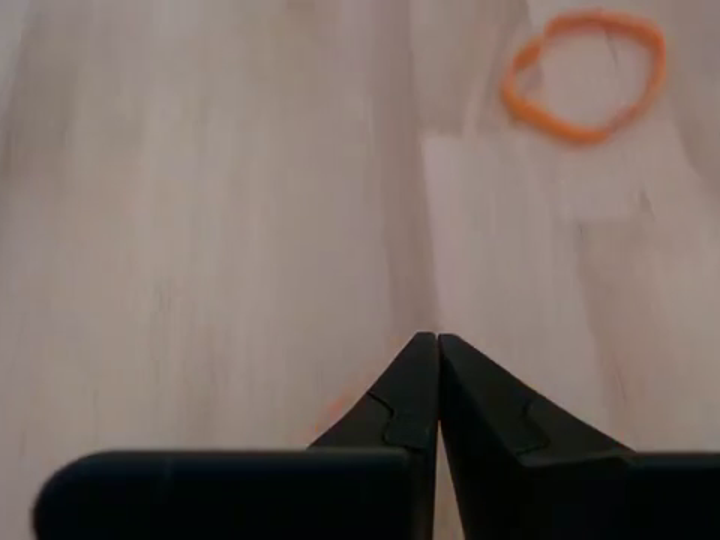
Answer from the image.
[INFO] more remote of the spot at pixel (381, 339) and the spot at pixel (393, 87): the spot at pixel (393, 87)
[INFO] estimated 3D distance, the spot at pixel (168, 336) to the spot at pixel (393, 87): 111 mm
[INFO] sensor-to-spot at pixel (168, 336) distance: 143 mm
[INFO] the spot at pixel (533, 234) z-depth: 151 mm
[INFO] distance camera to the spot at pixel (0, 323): 145 mm
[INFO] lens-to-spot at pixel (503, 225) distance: 152 mm
